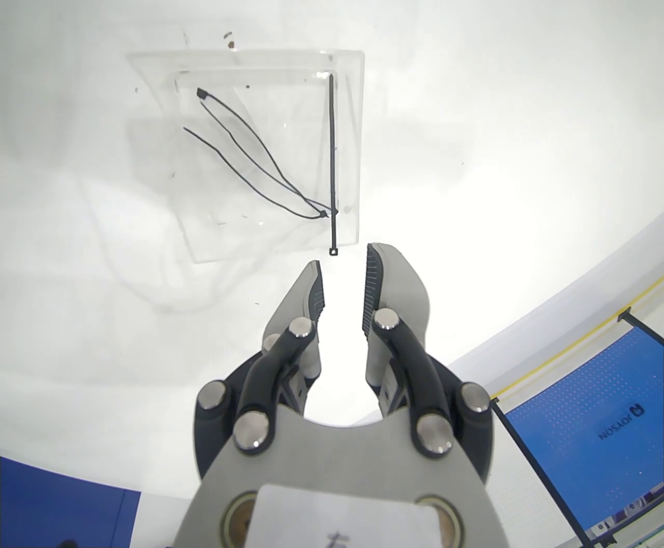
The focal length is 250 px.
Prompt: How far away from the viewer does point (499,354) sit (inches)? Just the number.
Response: 75.7

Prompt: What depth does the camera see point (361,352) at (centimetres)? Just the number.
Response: 26.9

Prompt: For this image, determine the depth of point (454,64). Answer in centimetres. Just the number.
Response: 14.1

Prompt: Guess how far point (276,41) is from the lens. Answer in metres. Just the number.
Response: 0.117

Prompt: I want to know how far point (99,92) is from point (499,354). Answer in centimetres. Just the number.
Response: 244.4

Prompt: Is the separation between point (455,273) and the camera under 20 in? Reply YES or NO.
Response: YES

